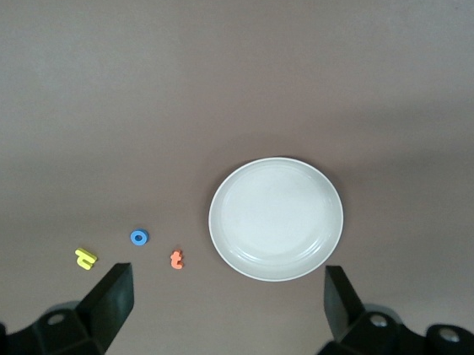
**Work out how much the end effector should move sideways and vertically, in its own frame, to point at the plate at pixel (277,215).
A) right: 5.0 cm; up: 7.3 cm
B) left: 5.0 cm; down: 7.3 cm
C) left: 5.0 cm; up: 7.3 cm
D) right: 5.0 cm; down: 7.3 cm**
D

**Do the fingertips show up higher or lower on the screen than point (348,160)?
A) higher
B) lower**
B

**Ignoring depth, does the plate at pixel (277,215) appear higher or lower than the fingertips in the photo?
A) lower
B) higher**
B

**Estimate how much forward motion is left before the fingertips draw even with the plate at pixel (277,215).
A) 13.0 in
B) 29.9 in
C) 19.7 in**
A

